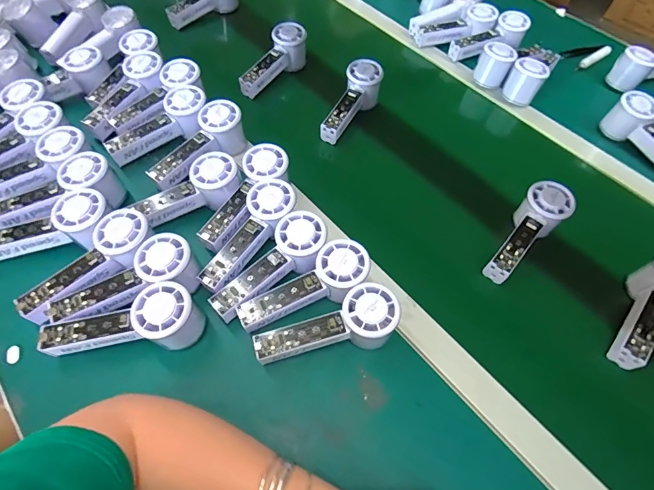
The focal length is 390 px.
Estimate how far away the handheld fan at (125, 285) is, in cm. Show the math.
Edge pixels: (50, 305), (199, 271)
Actual size ≈ 16.4 cm
Size in the image = √((199 − 50)² + (305 − 271)²) = 153 px
Distance from the camera = focal length × actual size / size in the image = 390 × 16.4 / 153 = 41.8 cm
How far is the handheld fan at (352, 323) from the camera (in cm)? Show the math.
Edge pixels: (261, 364), (397, 299)
Actual size ≈ 15.9 cm
Size in the image = √((397 − 261)² + (364 − 299)²) = 151 px
Distance from the camera = focal length × actual size / size in the image = 390 × 15.9 / 151 = 41.1 cm
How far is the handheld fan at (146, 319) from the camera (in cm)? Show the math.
Edge pixels: (40, 328), (206, 320)
Actual size ≈ 16.9 cm
Size in the image = √((206 − 40)² + (328 − 320)²) = 166 px
Distance from the camera = focal length × actual size / size in the image = 390 × 16.9 / 166 = 39.7 cm
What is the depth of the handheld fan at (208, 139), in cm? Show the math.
Edge pixels: (146, 172), (242, 124)
Actual size ≈ 14.6 cm
Size in the image = √((242 − 146)² + (172 − 124)²) = 107 px
Distance from the camera = focal length × actual size / size in the image = 390 × 14.6 / 107 = 53.2 cm
